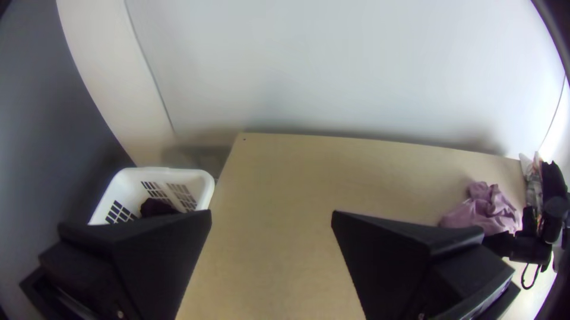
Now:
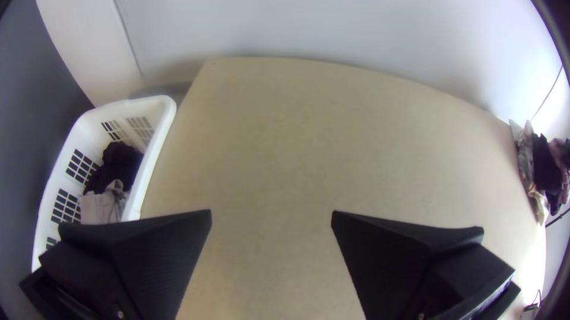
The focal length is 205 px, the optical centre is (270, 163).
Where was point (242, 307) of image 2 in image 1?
out of view
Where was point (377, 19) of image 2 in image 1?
[389, 85]
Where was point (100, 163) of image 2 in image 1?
[137, 215]
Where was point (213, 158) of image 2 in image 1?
[248, 232]
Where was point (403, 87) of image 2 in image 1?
[413, 152]
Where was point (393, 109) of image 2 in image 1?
[402, 178]
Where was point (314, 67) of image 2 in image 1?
[333, 143]
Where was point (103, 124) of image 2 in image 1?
[143, 182]
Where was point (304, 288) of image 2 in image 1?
out of view
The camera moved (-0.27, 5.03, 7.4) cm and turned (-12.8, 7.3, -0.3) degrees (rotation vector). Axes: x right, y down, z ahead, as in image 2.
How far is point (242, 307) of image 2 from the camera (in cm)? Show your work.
Match in image 1: out of view, so can't triangulate
Estimated depth ≈ 19.3 cm
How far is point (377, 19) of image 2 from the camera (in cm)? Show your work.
Match in image 1: (389, 85)
Lens distortion: too large to triangulate
Estimated depth ≈ 37.2 cm
